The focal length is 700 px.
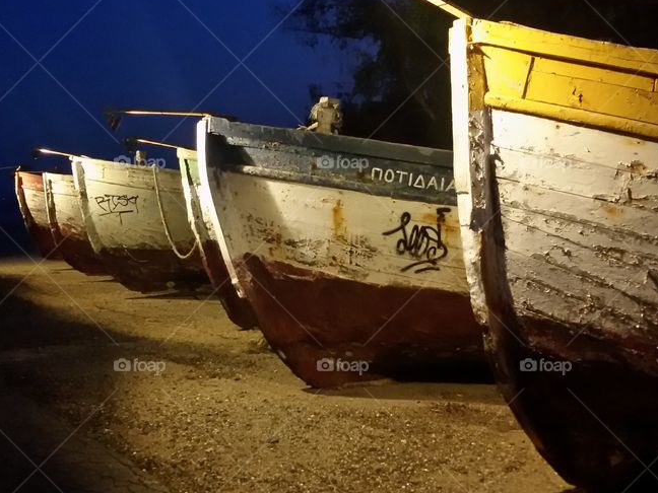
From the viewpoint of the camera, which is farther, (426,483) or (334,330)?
(334,330)

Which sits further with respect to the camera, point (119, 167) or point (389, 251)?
point (119, 167)

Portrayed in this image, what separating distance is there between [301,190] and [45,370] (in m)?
3.22

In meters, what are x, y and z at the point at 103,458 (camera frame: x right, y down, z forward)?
(-1.56, 1.46, 4.87)

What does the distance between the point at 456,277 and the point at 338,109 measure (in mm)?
2494

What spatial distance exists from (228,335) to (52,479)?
5474 millimetres

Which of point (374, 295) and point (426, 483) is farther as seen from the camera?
point (374, 295)

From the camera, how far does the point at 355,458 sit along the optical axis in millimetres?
4786

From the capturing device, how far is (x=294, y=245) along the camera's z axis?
267 inches

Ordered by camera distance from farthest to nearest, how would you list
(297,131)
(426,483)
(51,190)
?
(51,190) > (297,131) > (426,483)

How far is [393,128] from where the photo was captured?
19.1 m

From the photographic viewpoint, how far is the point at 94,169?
13.6 metres

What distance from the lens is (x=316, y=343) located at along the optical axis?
6.84 metres

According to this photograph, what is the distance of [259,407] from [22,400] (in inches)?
81.9

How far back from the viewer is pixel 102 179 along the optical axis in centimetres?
1357

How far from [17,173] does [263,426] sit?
19.3 m

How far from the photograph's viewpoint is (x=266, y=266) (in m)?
6.95

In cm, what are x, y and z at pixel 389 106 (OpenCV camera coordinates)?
(166, -387, 1917)

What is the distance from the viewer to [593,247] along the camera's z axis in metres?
3.89

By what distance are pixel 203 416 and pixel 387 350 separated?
194 centimetres

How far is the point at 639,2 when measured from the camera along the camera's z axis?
29.7ft

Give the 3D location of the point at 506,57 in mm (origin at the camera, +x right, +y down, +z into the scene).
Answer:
(989, -1058, 3892)

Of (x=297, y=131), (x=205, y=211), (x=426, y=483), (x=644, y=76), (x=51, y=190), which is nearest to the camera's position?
(x=644, y=76)
